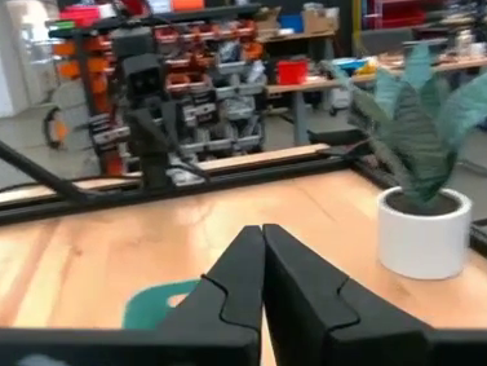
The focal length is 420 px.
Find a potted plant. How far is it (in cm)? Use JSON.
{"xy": [416, 118], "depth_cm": 38.2}
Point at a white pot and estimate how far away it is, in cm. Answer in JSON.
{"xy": [421, 241], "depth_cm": 43.4}
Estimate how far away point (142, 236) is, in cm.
62.0
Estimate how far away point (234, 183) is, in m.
0.76
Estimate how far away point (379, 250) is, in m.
0.49
